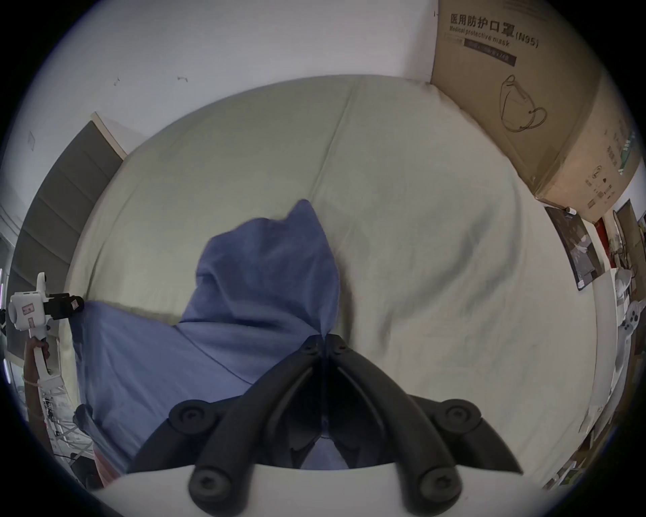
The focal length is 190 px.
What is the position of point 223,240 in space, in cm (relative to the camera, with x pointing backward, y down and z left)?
(-18.6, -1.9, 10.6)

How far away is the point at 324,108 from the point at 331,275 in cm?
34.2

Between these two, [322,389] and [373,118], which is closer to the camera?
[322,389]

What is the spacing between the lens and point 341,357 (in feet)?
0.259

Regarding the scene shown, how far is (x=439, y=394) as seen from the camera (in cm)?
11.1

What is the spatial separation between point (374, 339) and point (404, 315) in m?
0.032

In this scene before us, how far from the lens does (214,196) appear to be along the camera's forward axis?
0.739ft

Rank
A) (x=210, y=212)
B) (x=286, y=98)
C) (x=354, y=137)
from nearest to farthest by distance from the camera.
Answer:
1. (x=210, y=212)
2. (x=354, y=137)
3. (x=286, y=98)

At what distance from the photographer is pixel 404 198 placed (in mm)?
190

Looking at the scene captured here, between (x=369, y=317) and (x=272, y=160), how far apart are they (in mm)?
234

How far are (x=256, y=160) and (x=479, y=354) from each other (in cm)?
35.3

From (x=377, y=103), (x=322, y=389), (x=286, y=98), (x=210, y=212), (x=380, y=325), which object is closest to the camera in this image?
(x=322, y=389)

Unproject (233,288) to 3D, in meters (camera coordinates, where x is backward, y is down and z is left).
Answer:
(-0.164, 0.028, 0.083)

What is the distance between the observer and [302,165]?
0.226 metres

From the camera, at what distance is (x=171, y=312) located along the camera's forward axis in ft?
0.539

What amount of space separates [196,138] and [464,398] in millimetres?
633

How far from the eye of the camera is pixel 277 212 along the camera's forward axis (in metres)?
0.198

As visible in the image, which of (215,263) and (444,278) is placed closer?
(444,278)

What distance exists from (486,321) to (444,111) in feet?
1.490

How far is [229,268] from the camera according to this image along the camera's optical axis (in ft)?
0.563

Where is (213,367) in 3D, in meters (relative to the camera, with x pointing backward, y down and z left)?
(-0.139, 0.100, 0.101)

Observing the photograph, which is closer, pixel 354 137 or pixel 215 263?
pixel 215 263

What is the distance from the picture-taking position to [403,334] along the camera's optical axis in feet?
0.450
